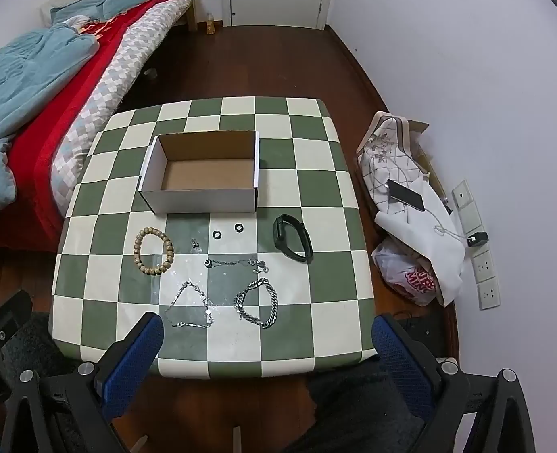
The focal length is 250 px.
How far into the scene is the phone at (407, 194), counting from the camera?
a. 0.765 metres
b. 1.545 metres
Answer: a
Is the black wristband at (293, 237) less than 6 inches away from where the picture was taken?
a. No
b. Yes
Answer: a
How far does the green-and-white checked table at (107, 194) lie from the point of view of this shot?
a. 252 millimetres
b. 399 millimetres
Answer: b
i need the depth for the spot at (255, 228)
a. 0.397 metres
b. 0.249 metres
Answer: a
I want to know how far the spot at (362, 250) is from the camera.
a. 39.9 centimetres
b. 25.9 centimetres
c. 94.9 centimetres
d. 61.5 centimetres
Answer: a
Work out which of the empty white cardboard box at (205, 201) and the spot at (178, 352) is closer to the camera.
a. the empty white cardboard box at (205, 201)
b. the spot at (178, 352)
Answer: b
